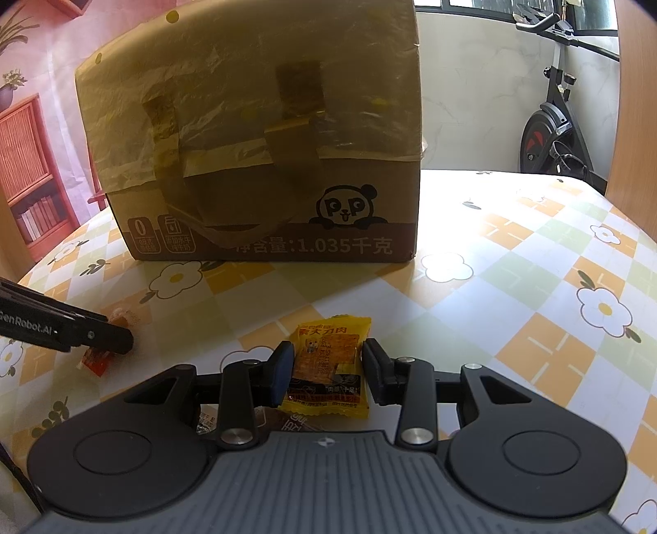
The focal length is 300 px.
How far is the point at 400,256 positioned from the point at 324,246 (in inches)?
2.28

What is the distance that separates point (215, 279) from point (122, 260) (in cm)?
15.1

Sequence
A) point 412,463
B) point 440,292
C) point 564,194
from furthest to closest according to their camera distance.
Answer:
point 564,194 > point 440,292 > point 412,463

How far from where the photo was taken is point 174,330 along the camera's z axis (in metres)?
0.197

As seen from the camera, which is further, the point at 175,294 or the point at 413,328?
the point at 175,294

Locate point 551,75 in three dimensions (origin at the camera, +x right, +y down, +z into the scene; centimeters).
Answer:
(86.5, -76.5, 73.7)

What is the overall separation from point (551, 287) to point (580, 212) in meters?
0.184

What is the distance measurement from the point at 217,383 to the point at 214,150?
0.546 ft

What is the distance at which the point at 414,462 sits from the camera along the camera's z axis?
0.158 feet

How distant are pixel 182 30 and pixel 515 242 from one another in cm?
30.7

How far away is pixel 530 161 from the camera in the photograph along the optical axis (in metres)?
1.065

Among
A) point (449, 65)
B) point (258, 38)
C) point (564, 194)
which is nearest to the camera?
point (258, 38)

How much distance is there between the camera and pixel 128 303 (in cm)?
22.9

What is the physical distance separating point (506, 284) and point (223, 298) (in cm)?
20.8

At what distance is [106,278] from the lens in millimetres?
271

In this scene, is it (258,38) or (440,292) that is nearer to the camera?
(258,38)

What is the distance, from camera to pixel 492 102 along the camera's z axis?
1.128m

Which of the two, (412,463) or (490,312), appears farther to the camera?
(490,312)

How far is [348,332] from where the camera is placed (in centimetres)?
12.9

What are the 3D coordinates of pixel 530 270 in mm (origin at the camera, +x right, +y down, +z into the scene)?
(160, -4, 201)

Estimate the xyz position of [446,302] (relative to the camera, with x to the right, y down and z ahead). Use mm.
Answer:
(79, 18, 189)

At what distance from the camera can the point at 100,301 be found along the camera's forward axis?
23.6 centimetres

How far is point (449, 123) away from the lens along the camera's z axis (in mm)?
1267
